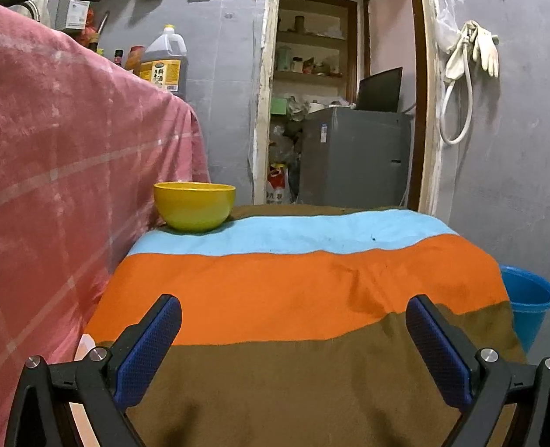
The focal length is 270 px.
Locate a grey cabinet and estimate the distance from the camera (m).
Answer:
(355, 157), 1.299 m

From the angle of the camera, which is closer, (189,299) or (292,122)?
(189,299)

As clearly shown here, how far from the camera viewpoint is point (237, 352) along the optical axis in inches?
7.00

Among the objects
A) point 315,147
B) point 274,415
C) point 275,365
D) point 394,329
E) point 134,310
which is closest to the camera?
point 274,415

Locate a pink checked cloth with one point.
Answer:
[40,170]

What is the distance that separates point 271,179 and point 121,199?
1541mm

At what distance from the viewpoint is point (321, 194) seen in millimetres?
1398

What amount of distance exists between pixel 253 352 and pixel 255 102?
0.828 m

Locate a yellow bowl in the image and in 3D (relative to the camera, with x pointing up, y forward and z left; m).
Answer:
[194, 206], at (0.024, 0.378, 0.117)

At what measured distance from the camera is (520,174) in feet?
1.998

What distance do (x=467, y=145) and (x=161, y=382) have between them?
121.9 centimetres

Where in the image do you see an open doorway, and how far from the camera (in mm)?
(342, 78), 2041 mm

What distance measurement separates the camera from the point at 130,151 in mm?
334

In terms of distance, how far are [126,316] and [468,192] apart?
117.6 centimetres

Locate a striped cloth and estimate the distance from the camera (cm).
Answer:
[290, 288], 25.3 cm

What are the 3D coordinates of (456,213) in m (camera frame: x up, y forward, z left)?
(0.041, 0.973, -0.786)

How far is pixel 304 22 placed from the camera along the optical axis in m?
1.859

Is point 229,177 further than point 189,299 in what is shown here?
Yes

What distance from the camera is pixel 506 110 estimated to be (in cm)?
63.0

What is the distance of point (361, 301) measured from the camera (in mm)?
226

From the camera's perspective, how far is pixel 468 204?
0.895m

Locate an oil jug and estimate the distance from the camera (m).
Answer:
[165,63], 0.578 m

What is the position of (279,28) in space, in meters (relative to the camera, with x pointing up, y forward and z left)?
(1.662, 1.849, -0.008)
